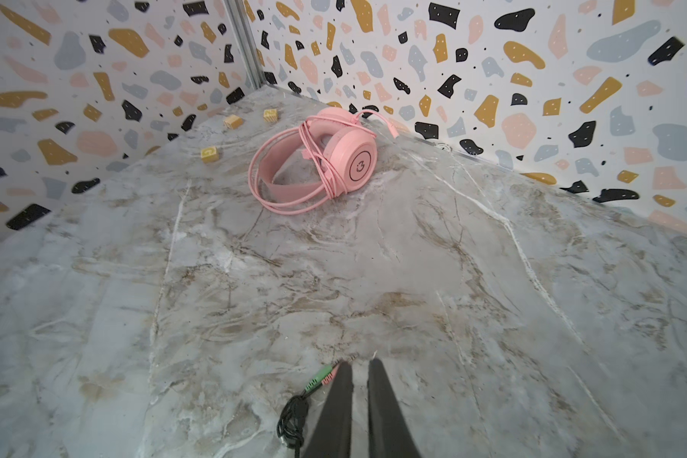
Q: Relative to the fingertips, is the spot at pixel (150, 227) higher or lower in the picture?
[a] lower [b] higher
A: [b]
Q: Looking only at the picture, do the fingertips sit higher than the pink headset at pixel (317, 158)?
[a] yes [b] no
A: [b]
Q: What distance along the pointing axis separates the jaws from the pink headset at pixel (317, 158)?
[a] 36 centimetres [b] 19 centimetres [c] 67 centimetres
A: [a]
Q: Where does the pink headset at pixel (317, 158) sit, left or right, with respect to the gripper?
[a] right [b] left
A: [b]
